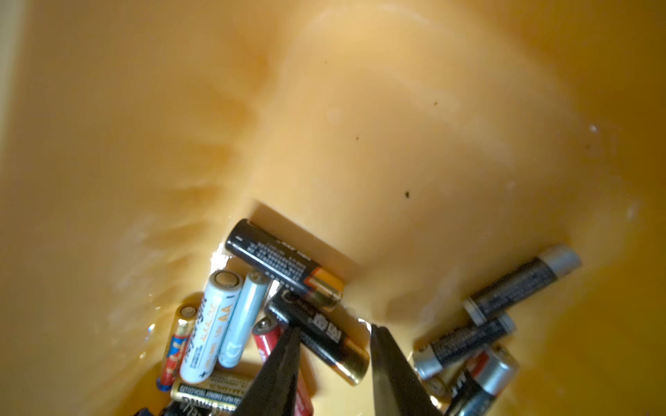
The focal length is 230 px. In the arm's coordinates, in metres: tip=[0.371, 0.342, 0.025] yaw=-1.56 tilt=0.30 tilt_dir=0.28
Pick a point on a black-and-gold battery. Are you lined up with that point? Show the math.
Black-and-gold battery: pixel (324, 338)
Spot straight below the gripper: (334, 335)
Offset right in the picture ~ -0.004 m
Offset up in the picture ~ -0.001 m
Picture right, in the arm's axes = (cos(yaw), sin(yaw)) = (cos(-1.56), sin(-1.56)) = (0.011, -1.000)
Picture up, in the arm's axes = (-sin(yaw), cos(yaw)) = (1.000, 0.011)
Move = offset right * picture right + offset up * picture up = -0.004 * (0.011, -1.000) + (-0.001) * (1.000, 0.011) = (-0.001, 0.004) m
Goal = tip + move = (0.371, 0.342) + (-0.001, 0.004) = (0.370, 0.346) m
Distance to move = sqrt((-0.001)**2 + 0.004**2) = 0.004 m
Lined up (within 0.02 m)? 0.004 < 0.02, so yes
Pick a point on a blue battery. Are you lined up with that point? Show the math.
Blue battery: pixel (255, 286)
Spot straight below the gripper: (334, 335)
Offset right in the picture ~ -0.033 m
Offset up in the picture ~ 0.018 m
Picture right, in the arm's axes = (cos(yaw), sin(yaw)) = (cos(-1.56), sin(-1.56)) = (0.011, -1.000)
Picture up, in the arm's axes = (-sin(yaw), cos(yaw)) = (1.000, 0.011)
Move = offset right * picture right + offset up * picture up = -0.033 * (0.011, -1.000) + 0.018 * (1.000, 0.011) = (0.018, 0.033) m
Goal = tip + move = (0.371, 0.342) + (0.018, 0.033) = (0.389, 0.375) m
Distance to move = sqrt(0.018**2 + 0.033**2) = 0.038 m
Lined up (within 0.02 m)? 0.038 >= 0.02, so no
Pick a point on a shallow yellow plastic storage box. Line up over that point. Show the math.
Shallow yellow plastic storage box: pixel (449, 133)
Spot straight below the gripper: (334, 335)
Offset right in the picture ~ 0.041 m
Offset up in the picture ~ 0.077 m
Picture right, in the arm's axes = (cos(yaw), sin(yaw)) = (cos(-1.56), sin(-1.56)) = (0.011, -1.000)
Picture up, in the arm's axes = (-sin(yaw), cos(yaw)) = (1.000, 0.011)
Move = offset right * picture right + offset up * picture up = 0.041 * (0.011, -1.000) + 0.077 * (1.000, 0.011) = (0.077, -0.040) m
Goal = tip + move = (0.371, 0.342) + (0.077, -0.040) = (0.448, 0.302) m
Distance to move = sqrt(0.077**2 + (-0.040)**2) = 0.087 m
Lined up to begin with (within 0.02 m)? 0.087 >= 0.02, so no
